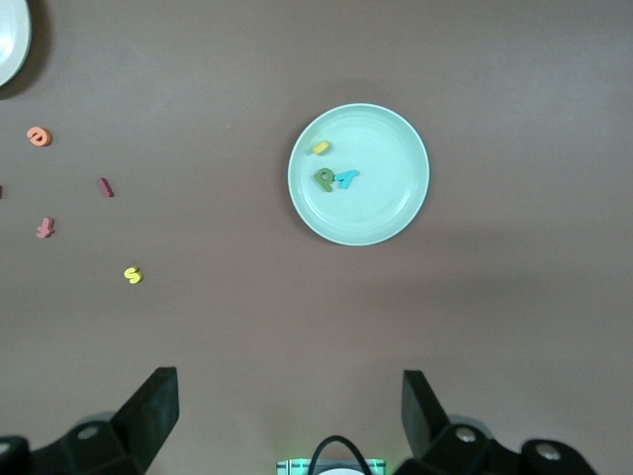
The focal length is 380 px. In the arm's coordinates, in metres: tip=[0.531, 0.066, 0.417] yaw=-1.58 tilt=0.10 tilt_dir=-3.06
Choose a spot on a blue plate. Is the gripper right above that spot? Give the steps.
Blue plate: pixel (372, 141)
Spot straight below the gripper: (305, 221)
Error right in the picture ≈ 0.096 m
Error up in the picture ≈ 0.111 m
Picture right, in the arm's axes = (cos(yaw), sin(yaw)) = (cos(-1.58), sin(-1.58)) = (-0.009, -1.000)
Picture up, in the arm's axes = (-sin(yaw), cos(yaw)) = (1.000, -0.009)
Move = error right × picture right + error up × picture up = 0.096 × (-0.009, -1.000) + 0.111 × (1.000, -0.009) = (0.110, -0.097) m
New position = tip + move = (0.531, 0.066) + (0.110, -0.097) = (0.641, -0.031) m
Length of the move = √(0.110² + (-0.097)²) = 0.147 m
Lined up (within 0.02 m)? 0.147 ≥ 0.02, so no
